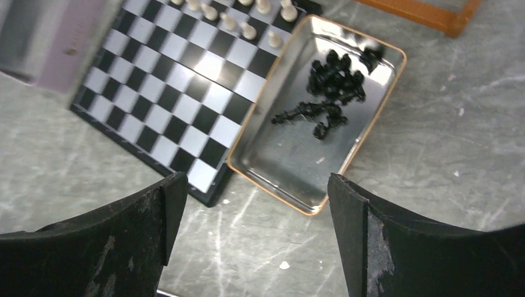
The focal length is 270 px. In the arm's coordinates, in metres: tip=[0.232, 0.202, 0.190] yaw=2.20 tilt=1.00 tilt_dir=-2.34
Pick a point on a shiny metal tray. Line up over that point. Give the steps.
Shiny metal tray: pixel (286, 161)
Spot straight below the gripper: (302, 178)
Gap right in the image ≈ -0.019 m
Gap up in the image ≈ 0.020 m
Image right, in the arm's axes = (cos(yaw), sin(yaw)) = (cos(2.20), sin(2.20)) = (-0.589, 0.808)
Image up, in the arm's axes = (-sin(yaw), cos(yaw)) = (-0.808, -0.589)
Move = gap right × image right + gap up × image up = -0.019 × (-0.589, 0.808) + 0.020 × (-0.808, -0.589) = (-0.005, -0.027) m
Target = tip + move = (0.232, 0.202) + (-0.005, -0.027) = (0.227, 0.175) m
Length of the move = √((-0.005)² + (-0.027)²) = 0.027 m
Lined up to begin with (within 0.02 m)? 0.027 ≥ 0.02, so no
